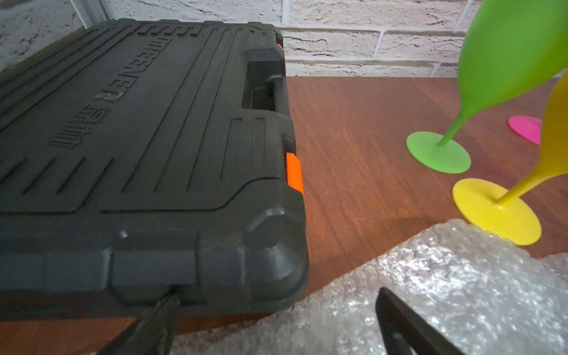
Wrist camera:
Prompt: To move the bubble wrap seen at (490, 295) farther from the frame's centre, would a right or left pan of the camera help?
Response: left

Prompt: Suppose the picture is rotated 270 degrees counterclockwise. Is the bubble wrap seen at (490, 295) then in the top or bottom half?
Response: bottom

